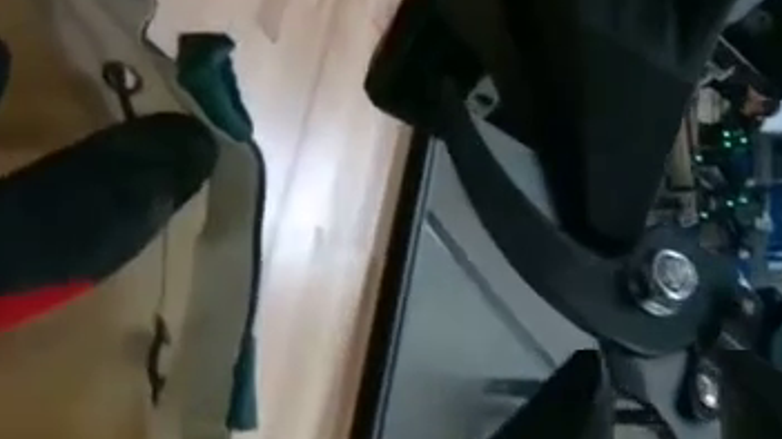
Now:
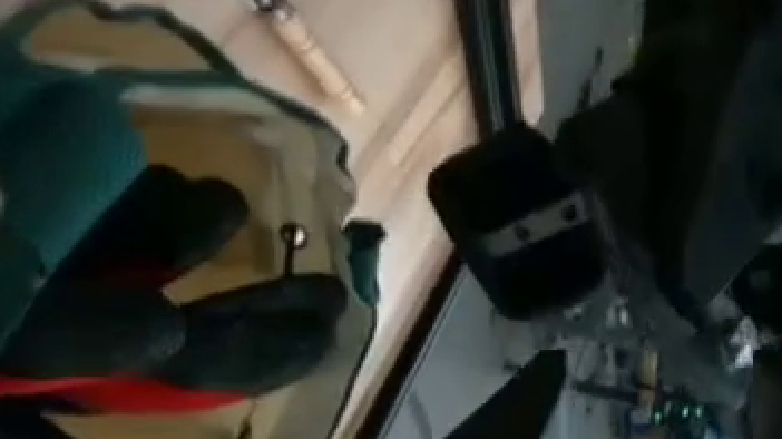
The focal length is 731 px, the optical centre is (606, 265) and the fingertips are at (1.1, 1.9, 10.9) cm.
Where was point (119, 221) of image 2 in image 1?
out of view
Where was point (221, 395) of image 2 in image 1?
[53, 289]
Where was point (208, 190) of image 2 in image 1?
out of view
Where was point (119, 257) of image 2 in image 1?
out of view
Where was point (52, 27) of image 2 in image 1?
out of view
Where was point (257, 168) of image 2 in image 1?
out of view
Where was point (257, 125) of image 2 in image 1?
out of view
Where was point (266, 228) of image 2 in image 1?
[82, 76]
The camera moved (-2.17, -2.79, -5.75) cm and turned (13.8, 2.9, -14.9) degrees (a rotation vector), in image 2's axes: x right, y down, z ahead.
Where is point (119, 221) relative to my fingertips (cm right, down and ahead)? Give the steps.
Match in image 1: out of view, so can't triangulate
Depth by eye ≈ 21.3 cm
Right of the camera ≈ -14.4 cm
Down from the camera ≈ -1.3 cm
Offset = (right, down, depth) − fingertips = (-14.4, -1.3, 21.3) − (1.1, 1.9, 10.9) = (-15.5, -3.2, 10.4) cm
Between the fingers? no
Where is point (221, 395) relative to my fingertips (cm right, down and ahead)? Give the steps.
Match in image 1: (53, 289)
Lens distortion: small
Corrected for the turn = (53, 289) rotated by (-13.8, -2.9, 14.9) degrees = (-25, 314)
Parallax in x = -25 − 221 = -246 px
Pixels from centre = -25 − 606 = -631 px
Depth = (focal length × move right − pixels from centre × move ahead) / parallax = (731 × (-2.17) − (-631) × (-5.75)) / (-246) = (-1586.27 − 3628.25) / (-246) = -5214.52 / (-246) = 21.2 cm
Right of the camera = (x − centre x) × depth / focal length = (221 − 606) × 21.2 / 731 = -11.2 cm
Down from the camera = (y − centre y) × depth / focal length = (395 − 265) × 21.2 / 731 = 3.8 cm
Offset = (right, down, depth) − fingertips = (-11.2, 3.8, 21.2) − (1.1, 1.9, 10.9) = (-12.3, 1.9, 10.3) cm
Between the fingers? no
